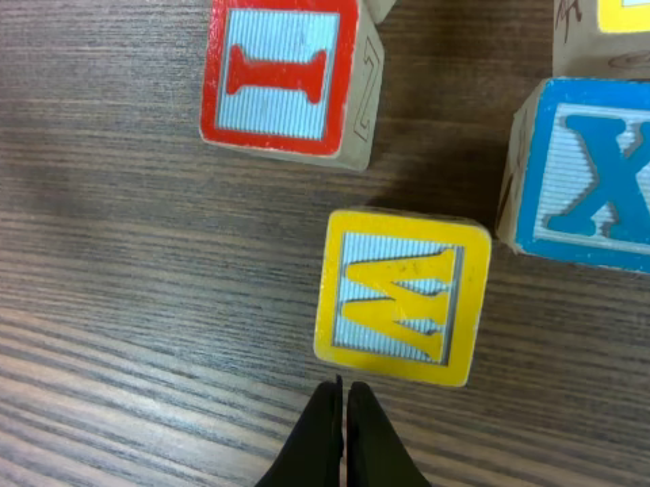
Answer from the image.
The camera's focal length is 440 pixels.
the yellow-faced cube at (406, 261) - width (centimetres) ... 2.9
